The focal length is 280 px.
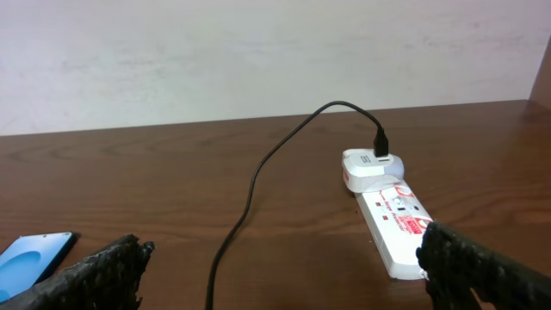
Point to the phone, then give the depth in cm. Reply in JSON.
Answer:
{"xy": [31, 257], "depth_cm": 31.8}

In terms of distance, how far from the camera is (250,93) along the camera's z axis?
1.992 ft

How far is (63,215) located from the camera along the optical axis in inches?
15.42

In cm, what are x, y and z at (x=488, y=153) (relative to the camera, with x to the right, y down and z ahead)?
(34.5, 0.0, 44.2)

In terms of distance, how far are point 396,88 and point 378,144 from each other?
1.045ft

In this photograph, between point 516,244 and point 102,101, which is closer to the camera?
point 516,244

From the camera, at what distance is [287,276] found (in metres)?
0.280

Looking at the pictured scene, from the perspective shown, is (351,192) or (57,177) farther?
(57,177)

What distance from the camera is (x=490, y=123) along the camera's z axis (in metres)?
0.532

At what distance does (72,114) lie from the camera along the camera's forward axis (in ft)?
2.077

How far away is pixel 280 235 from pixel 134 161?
0.326 metres

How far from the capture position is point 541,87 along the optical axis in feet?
1.919

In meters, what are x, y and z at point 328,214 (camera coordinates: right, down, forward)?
(0.070, 0.077, 0.351)

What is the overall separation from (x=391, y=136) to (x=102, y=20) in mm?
593

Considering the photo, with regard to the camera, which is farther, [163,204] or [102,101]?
[102,101]

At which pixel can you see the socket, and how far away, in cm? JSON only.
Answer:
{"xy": [396, 225], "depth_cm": 29.2}

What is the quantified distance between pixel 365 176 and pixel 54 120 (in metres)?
0.696

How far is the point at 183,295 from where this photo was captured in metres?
0.271

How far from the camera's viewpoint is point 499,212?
1.090ft
